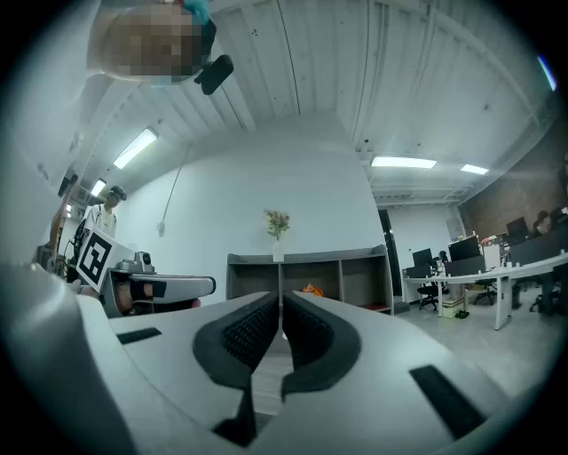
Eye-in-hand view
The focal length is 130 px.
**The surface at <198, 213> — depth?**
1.13 m

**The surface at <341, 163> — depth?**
1.01 m

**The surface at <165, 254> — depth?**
1.06 m

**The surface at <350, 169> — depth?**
0.97 m

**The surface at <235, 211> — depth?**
1.05 m

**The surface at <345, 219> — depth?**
0.84 m

